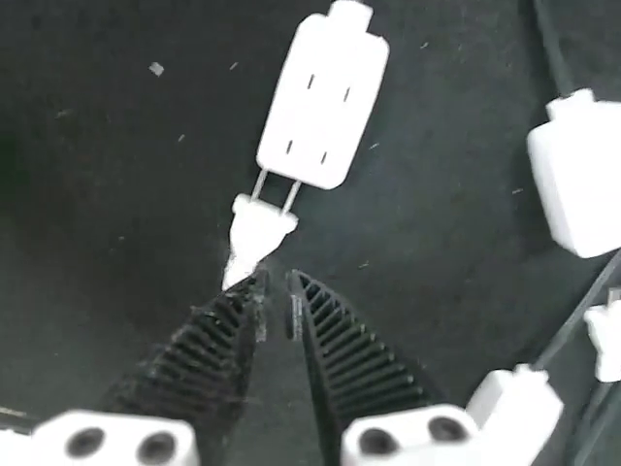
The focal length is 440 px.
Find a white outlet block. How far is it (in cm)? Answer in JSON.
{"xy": [320, 96], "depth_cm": 13.7}
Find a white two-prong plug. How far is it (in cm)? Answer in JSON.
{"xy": [260, 225], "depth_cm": 17.0}
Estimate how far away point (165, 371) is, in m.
0.090
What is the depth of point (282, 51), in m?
0.149
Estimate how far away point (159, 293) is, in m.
0.187
